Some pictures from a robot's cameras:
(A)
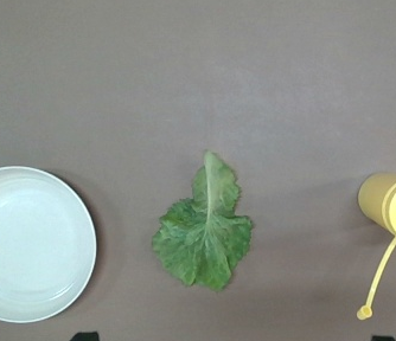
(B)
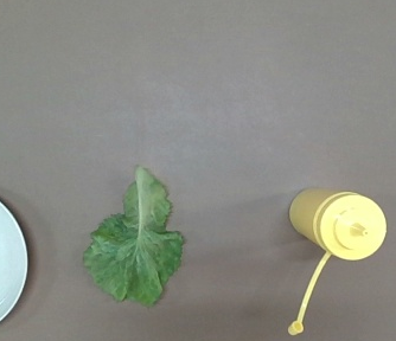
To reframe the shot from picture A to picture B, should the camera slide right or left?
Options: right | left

right

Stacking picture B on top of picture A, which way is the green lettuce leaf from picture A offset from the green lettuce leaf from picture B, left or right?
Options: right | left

right

